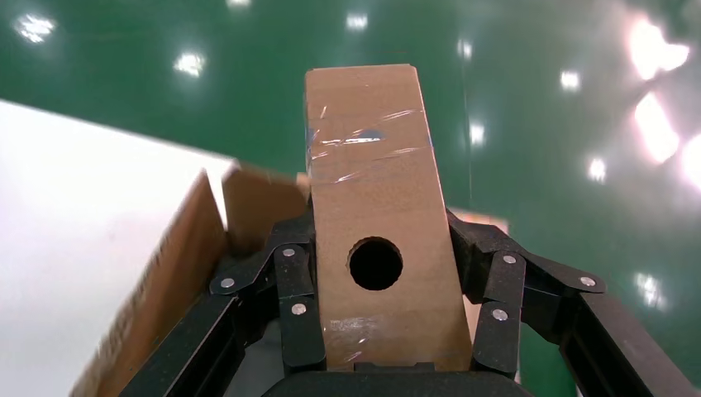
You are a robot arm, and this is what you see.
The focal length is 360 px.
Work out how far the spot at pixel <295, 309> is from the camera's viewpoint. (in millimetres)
91 mm.
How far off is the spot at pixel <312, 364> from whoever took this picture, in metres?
0.077 m.
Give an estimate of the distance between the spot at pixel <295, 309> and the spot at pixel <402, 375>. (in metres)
0.032 m.
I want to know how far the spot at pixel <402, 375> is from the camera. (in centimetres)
7.1 cm.
